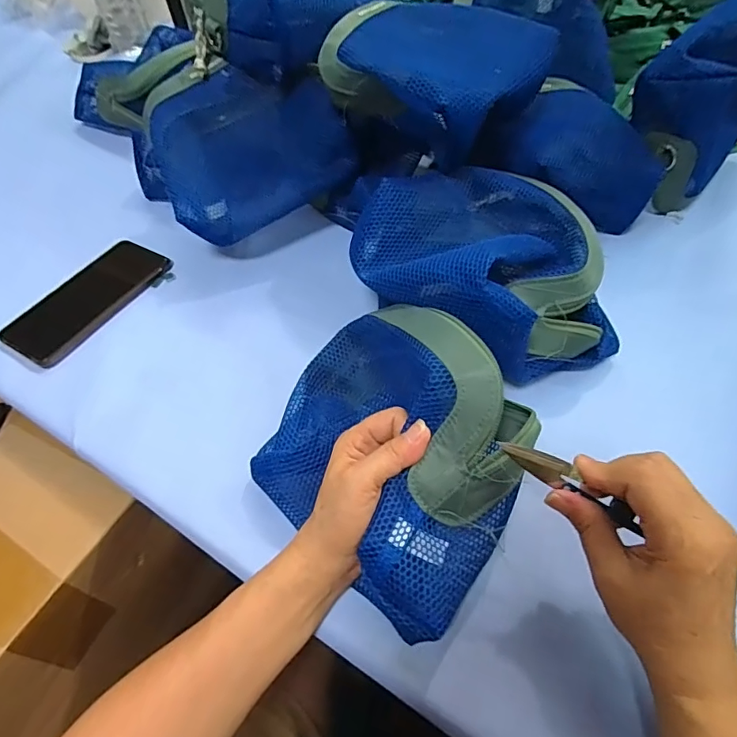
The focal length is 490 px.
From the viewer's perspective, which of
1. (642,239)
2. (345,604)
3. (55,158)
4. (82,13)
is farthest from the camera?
(82,13)

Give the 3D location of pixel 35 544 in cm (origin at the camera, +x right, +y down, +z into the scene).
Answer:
(-27.1, 14.3, 39.7)

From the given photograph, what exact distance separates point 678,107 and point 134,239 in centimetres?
58.0

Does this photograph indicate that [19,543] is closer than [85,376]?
Yes

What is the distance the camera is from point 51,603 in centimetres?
38.3

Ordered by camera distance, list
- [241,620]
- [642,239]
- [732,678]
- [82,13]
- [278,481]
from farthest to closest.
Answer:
[82,13], [642,239], [278,481], [241,620], [732,678]

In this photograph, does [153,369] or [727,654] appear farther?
[153,369]

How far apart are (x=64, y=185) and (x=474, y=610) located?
0.741 m

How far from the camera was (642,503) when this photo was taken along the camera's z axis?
0.242 meters

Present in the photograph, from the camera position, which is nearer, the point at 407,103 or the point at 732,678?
the point at 732,678

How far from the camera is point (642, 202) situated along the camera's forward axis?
1.601ft

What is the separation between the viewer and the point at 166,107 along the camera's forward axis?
50.9 centimetres

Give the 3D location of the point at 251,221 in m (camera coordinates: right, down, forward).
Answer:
(-0.129, -0.162, 0.537)

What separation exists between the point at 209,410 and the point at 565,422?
0.309 m

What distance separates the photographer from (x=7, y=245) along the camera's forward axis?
60.1cm

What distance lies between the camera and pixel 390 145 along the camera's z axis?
0.468m

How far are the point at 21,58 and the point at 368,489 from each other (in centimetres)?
106.8

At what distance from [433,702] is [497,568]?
9.1 centimetres

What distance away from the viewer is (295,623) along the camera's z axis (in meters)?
0.297

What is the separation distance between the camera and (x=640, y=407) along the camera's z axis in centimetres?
40.7

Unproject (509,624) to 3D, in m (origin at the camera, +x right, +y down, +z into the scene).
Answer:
(0.090, 0.164, 0.313)

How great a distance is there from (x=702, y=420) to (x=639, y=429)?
0.047 meters

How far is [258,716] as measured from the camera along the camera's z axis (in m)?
0.461
